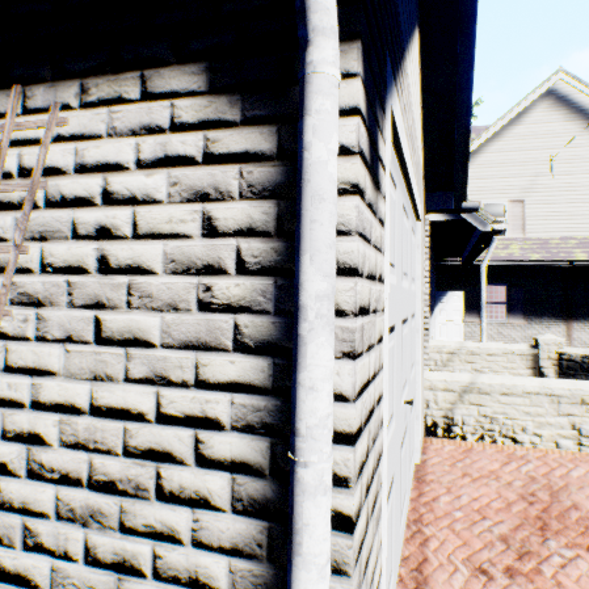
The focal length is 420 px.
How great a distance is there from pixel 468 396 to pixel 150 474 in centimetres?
519

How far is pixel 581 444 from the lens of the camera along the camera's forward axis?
5203mm

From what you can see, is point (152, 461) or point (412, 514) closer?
point (152, 461)

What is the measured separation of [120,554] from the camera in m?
1.43

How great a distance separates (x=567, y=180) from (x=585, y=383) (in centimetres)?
1416

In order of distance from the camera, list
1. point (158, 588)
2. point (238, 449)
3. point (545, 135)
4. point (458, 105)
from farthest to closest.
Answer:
point (545, 135) > point (458, 105) > point (158, 588) > point (238, 449)

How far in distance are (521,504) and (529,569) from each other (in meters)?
0.96

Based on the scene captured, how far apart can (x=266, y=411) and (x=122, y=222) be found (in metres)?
0.79

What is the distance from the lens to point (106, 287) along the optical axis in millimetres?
1464

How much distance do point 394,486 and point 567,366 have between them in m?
6.32

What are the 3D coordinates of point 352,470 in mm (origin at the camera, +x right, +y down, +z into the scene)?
(164, 479, 1182)

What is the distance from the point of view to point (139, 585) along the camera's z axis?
1.40 m

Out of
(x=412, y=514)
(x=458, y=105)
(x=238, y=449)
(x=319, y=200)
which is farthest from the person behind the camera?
(x=458, y=105)

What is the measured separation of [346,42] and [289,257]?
0.66m

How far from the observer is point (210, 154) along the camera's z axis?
1.34m

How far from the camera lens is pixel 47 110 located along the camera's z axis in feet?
5.13

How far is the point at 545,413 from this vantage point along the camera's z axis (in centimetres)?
535

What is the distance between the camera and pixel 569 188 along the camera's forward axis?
1586 centimetres

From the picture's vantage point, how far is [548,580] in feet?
11.1

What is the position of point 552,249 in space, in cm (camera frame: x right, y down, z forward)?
(1006, -176, 1544)

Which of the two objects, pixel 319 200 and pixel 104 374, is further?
pixel 104 374

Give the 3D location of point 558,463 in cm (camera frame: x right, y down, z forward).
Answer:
(327, 208, 507)

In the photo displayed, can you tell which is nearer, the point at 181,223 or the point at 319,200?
the point at 319,200
